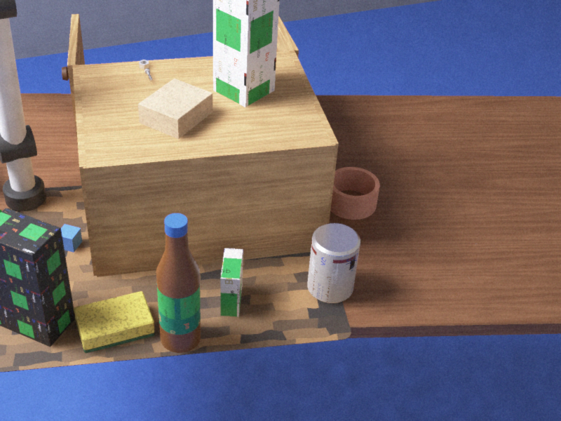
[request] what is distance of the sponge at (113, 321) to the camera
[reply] Approximately 1.20 m.
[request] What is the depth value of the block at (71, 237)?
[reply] It's 1.34 m away.
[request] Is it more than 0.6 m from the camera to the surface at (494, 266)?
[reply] yes
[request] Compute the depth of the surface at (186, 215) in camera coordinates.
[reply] 1.27 m from the camera.
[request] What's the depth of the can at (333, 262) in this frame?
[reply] Maybe 1.24 m.
